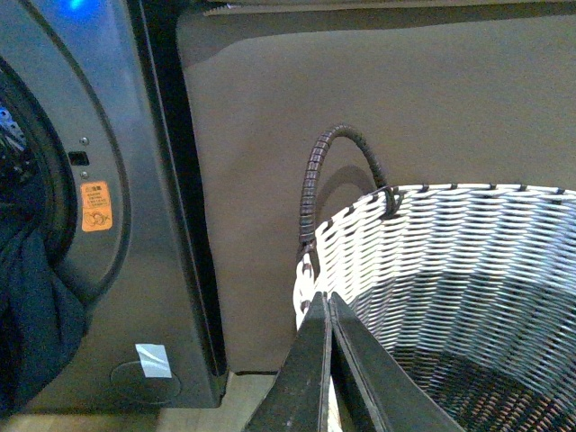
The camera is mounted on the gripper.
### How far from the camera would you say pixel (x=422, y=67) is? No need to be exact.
about 0.34 m

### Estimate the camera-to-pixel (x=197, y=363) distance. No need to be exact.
about 0.54 m

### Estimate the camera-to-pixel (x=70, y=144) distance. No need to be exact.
about 0.37 m

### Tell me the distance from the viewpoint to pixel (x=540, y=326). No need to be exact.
about 0.46 m

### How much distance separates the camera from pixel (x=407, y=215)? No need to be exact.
about 0.40 m

